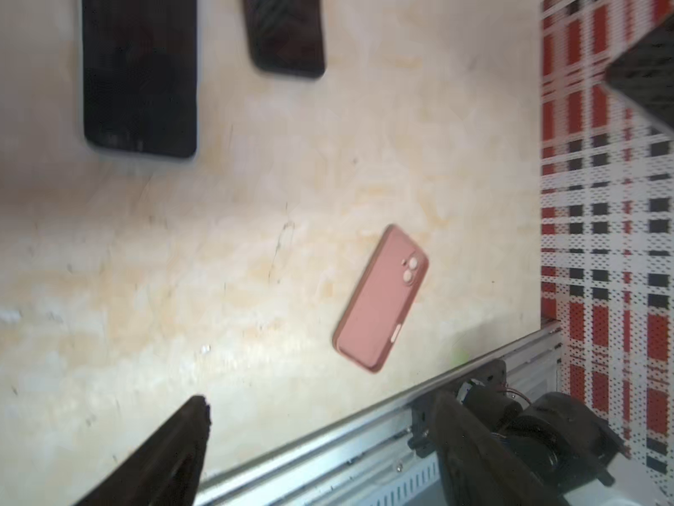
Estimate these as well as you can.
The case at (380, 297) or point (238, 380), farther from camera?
Looks like the case at (380, 297).
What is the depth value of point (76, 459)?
The depth is 19.0 centimetres.
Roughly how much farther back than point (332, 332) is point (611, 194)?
It's 20.6 centimetres farther away.
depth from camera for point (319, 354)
Roughly 29.4 centimetres from the viewpoint.
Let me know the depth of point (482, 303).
Around 44.4 centimetres.
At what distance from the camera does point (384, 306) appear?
Depth: 33.5 centimetres.
